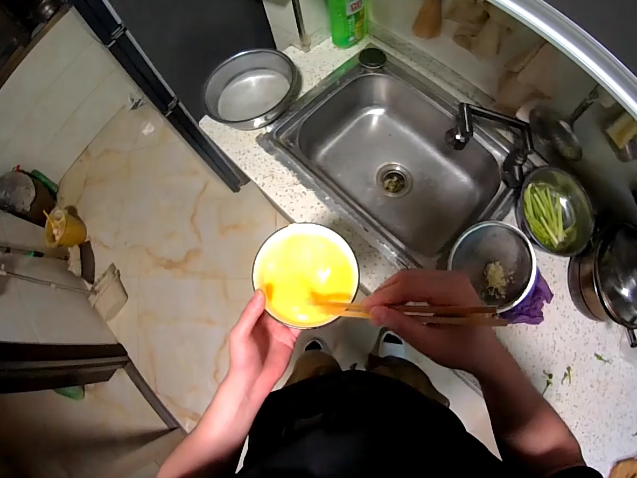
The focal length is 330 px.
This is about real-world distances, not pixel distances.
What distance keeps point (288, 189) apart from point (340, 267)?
46.5 cm

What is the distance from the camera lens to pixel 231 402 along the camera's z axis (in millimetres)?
355

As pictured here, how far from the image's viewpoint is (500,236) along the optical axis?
2.282ft

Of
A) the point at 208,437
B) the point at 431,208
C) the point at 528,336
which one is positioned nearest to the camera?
the point at 208,437

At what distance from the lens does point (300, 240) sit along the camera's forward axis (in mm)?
386

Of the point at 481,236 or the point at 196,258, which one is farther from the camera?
the point at 196,258

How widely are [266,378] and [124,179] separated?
6.217 feet

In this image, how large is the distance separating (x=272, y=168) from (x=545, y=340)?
2.647ft

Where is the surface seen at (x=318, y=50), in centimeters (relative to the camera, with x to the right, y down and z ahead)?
(-0.8, -57.2, 89.8)

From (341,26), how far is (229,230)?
112.3cm

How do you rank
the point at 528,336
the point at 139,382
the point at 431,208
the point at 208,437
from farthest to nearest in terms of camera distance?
the point at 139,382
the point at 431,208
the point at 528,336
the point at 208,437

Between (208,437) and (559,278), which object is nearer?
(208,437)

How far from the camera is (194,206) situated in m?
1.642

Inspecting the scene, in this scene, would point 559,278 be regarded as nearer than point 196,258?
Yes

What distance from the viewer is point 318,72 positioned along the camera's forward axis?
87.5cm

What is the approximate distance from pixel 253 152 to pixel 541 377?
0.933 meters

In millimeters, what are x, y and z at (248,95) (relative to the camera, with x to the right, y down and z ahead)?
(-203, -401, 859)

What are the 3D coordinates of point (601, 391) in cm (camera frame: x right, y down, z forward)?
(74.6, 42.7, 57.5)

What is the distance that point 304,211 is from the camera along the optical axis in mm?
782

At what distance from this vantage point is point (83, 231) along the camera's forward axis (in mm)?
1634

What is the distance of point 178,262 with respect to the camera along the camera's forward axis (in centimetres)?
157.4

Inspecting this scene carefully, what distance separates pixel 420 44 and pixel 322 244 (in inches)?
28.75

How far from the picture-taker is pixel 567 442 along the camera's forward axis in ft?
0.816
